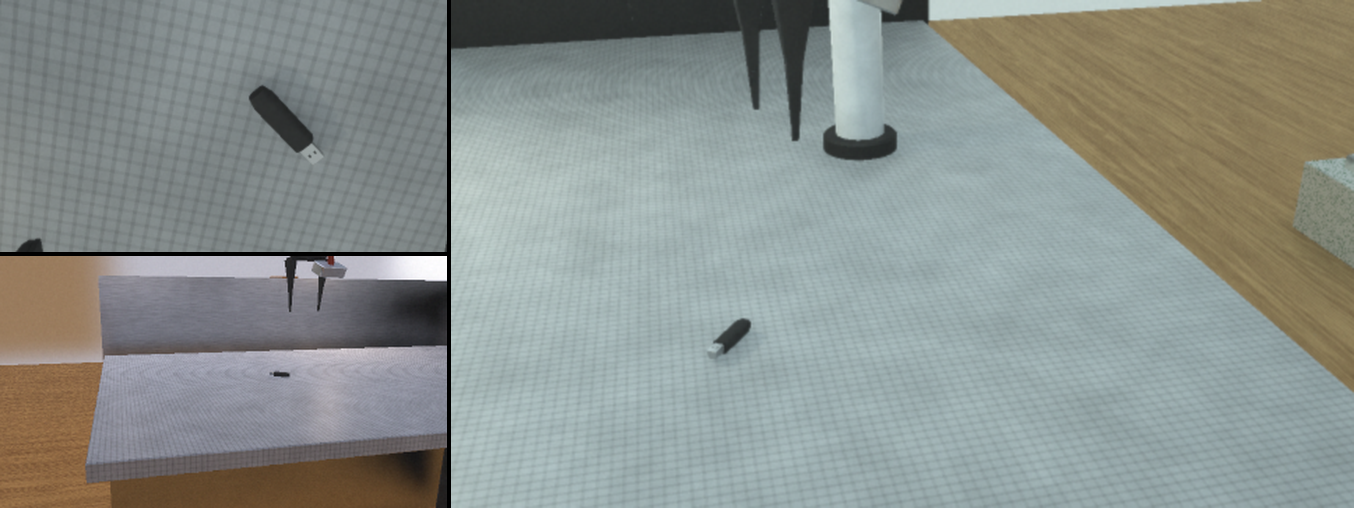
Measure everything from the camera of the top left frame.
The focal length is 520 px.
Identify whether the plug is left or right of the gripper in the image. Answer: right
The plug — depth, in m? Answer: 0.270 metres
